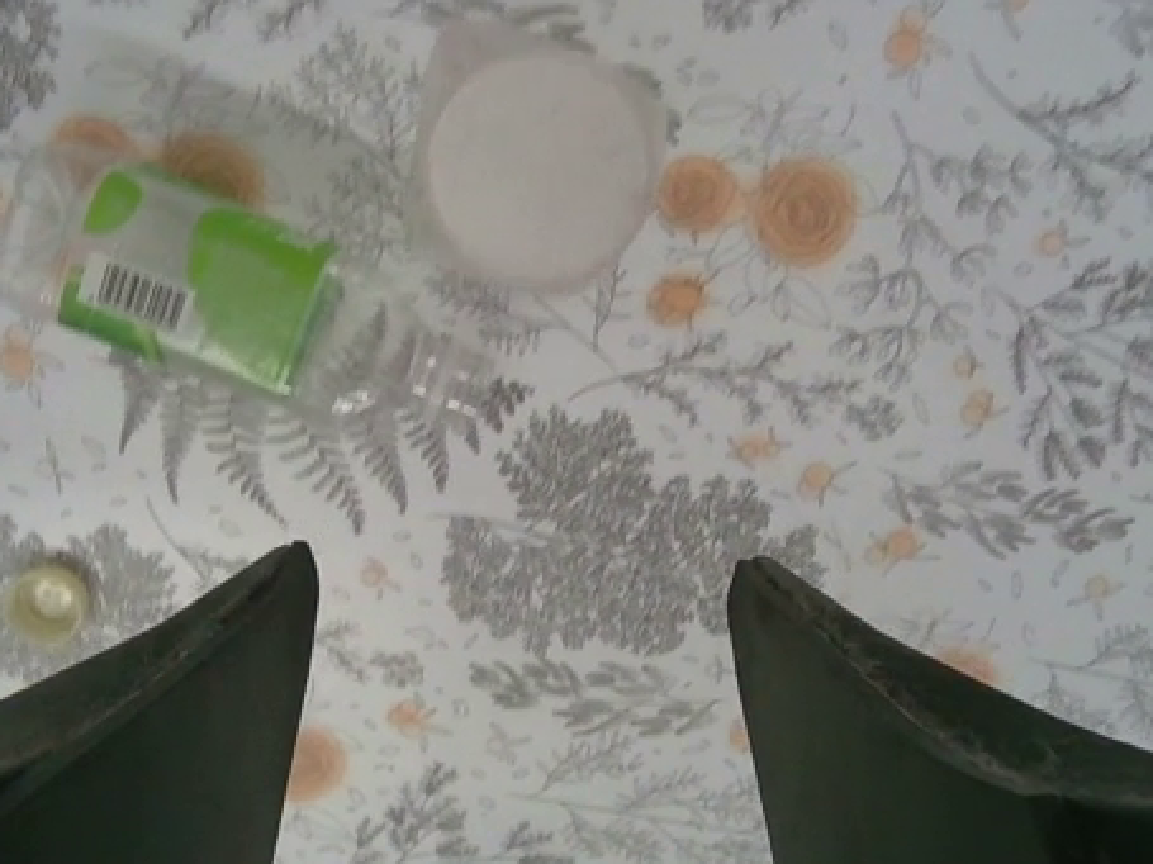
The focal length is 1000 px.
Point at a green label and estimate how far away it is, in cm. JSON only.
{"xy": [186, 279], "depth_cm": 30.7}
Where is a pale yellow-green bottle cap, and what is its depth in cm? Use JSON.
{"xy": [46, 604], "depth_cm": 39.9}
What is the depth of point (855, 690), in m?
0.092
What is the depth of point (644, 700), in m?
0.424
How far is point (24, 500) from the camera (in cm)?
38.6
